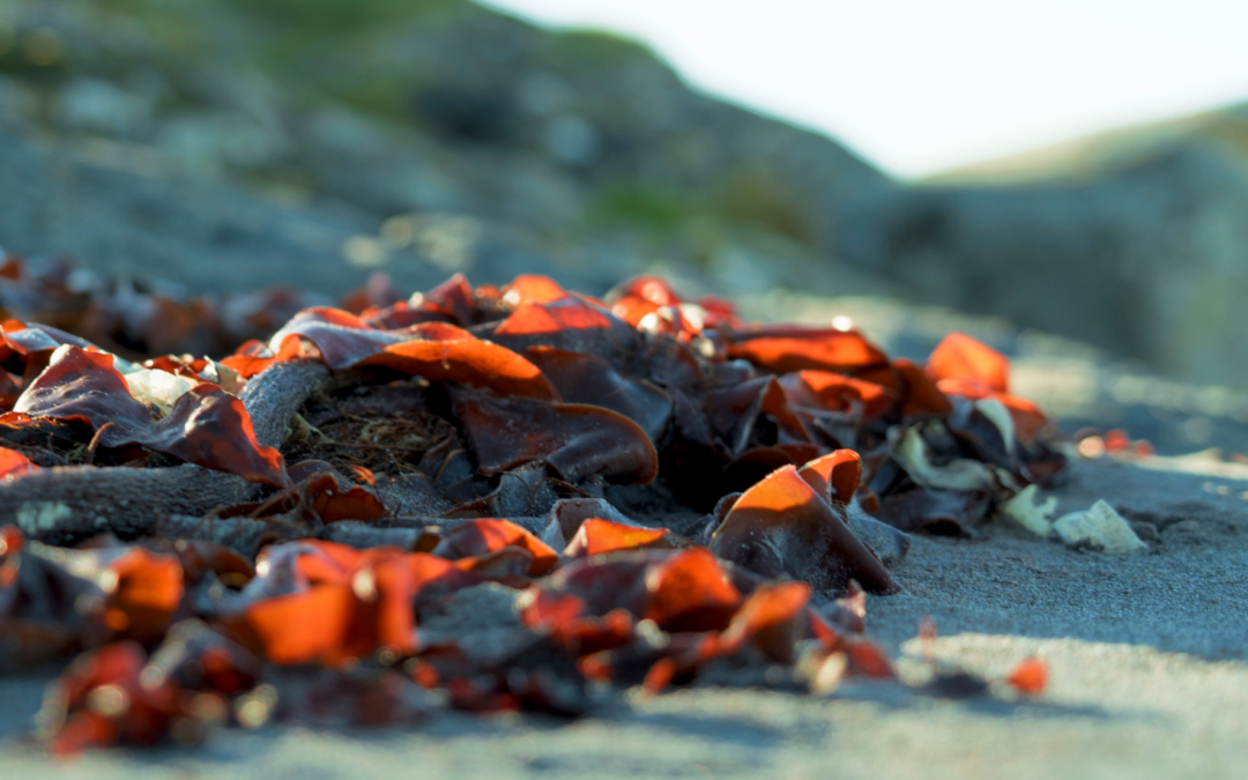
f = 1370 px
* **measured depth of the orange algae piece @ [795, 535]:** 55.0 cm
